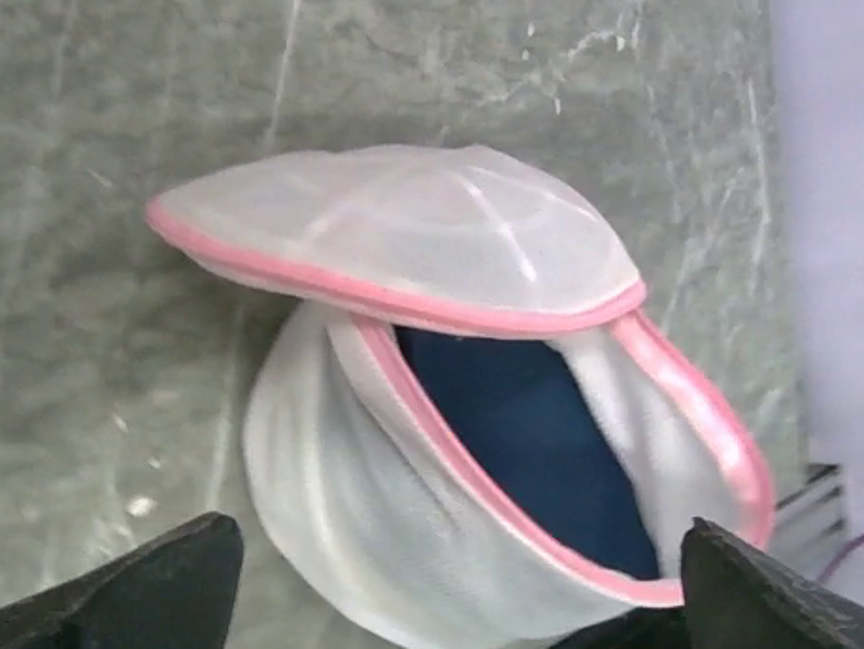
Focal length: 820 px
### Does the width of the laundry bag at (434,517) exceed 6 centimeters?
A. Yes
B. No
A. Yes

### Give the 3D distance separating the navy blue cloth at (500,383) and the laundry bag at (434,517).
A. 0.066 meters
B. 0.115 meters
A. 0.066 meters

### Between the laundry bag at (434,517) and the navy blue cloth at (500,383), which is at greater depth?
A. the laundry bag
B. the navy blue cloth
B. the navy blue cloth

